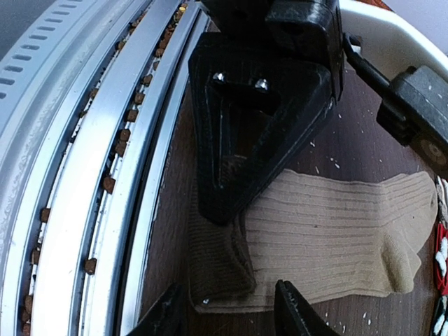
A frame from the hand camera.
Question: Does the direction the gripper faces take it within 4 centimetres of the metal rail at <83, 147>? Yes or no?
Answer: no

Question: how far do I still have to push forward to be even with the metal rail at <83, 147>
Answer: 4.4 centimetres or so.

